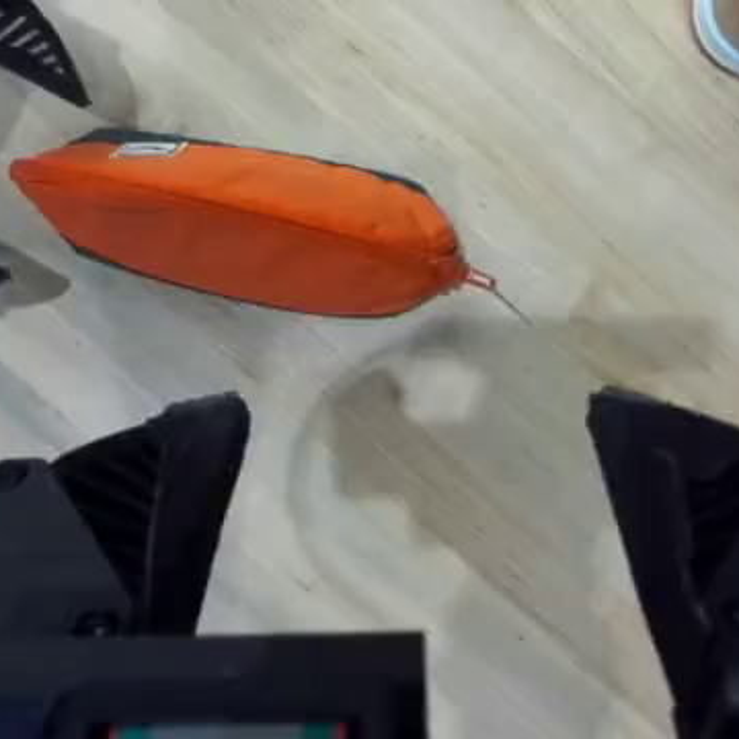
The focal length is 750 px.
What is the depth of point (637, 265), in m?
0.448
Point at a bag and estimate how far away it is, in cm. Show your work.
Location: (243, 214)
Edges: (17, 186), (464, 260)
Size in pixels = sqrt((464 - 17)^2 + (260 - 186)^2) = 453 px
Real size: about 23.6 cm
Distance from the camera = focal length * real size / size in pixels = 750 * 23.6 / 453 = 39.1 cm
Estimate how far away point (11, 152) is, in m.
0.454
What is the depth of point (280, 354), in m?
0.453
